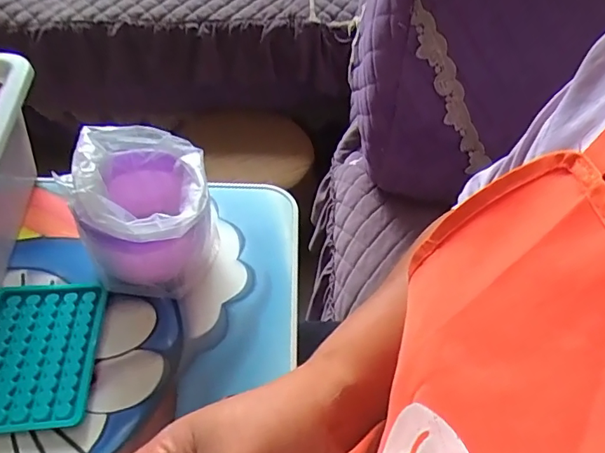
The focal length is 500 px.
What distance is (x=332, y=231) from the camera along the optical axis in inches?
27.27

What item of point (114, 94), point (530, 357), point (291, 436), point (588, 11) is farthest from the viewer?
point (114, 94)

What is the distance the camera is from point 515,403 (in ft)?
0.572

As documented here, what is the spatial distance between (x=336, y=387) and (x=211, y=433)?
0.068 metres

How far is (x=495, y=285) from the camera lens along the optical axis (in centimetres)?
20.6

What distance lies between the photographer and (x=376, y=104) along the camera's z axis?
1.783ft

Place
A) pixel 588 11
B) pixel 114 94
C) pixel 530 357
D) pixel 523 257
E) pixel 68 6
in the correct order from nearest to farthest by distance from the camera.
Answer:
pixel 530 357 < pixel 523 257 < pixel 588 11 < pixel 68 6 < pixel 114 94

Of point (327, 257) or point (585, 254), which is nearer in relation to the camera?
point (585, 254)

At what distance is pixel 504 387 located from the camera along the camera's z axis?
181mm

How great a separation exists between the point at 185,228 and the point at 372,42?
0.922 ft

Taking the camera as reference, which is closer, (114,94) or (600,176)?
(600,176)

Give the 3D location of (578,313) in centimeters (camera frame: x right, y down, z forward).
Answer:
(9.9, 3.1, 17.3)

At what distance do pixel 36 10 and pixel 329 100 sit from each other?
1.852 ft

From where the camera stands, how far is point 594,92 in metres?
0.231

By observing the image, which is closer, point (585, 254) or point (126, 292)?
point (585, 254)

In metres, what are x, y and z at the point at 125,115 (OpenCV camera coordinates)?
(-0.384, -0.242, 1.121)

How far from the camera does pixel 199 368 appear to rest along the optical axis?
16.97 inches

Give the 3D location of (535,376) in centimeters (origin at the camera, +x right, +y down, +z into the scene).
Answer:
(8.4, 5.4, 17.4)

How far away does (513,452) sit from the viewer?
0.546 feet

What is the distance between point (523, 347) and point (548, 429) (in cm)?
3.1

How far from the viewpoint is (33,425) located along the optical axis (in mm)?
390

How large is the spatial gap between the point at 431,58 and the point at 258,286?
0.920 ft

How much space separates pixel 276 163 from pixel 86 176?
22.54 inches
